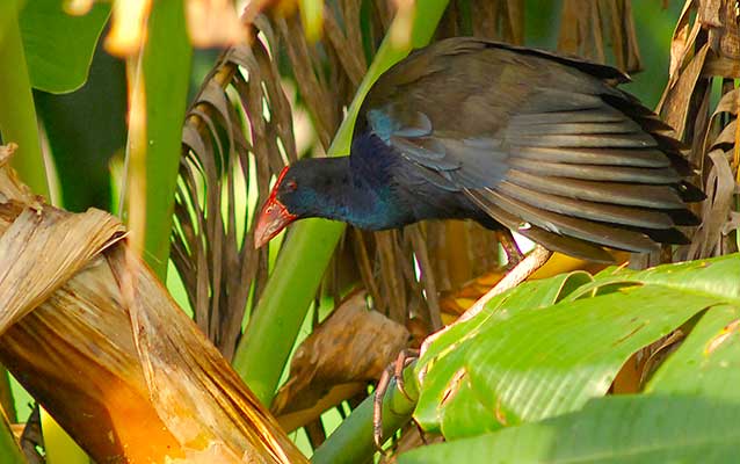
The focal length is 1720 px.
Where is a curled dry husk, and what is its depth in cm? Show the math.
Location: (338, 361)
Opposite edges: (278, 419), (384, 316)
Size in pixels = sqrt((384 - 278)**2 + (419 - 316)**2) = 148 px
True size ~ 13.0 cm
Distance = focal length * true size / size in pixels = 1720 * 13.0 / 148 = 151.1 cm
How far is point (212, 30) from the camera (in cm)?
88.4
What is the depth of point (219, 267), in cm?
153.4
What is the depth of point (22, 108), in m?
1.332
